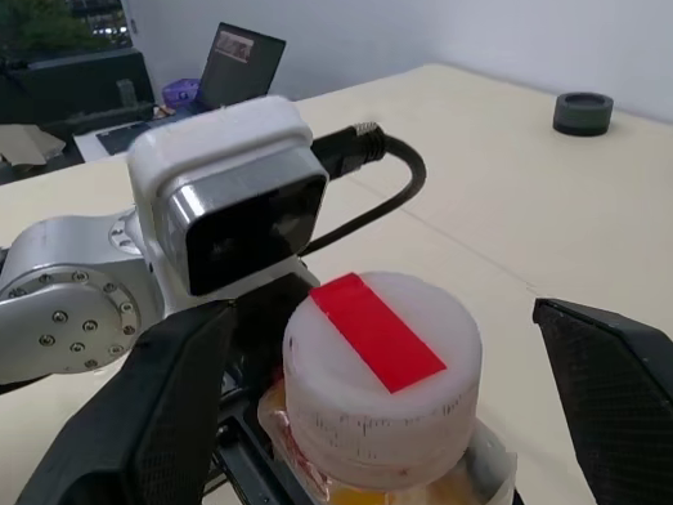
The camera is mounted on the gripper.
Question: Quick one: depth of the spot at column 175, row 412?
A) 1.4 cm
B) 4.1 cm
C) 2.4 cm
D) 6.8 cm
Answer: D) 6.8 cm

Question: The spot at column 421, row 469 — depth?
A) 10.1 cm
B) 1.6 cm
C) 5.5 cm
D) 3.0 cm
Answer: A) 10.1 cm

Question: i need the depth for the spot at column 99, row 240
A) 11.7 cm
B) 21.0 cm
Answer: B) 21.0 cm

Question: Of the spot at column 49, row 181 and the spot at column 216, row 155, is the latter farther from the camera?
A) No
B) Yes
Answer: A) No

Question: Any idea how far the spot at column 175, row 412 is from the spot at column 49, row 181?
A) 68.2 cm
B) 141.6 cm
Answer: A) 68.2 cm

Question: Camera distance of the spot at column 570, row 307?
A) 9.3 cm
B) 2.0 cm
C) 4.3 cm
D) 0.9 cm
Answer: A) 9.3 cm

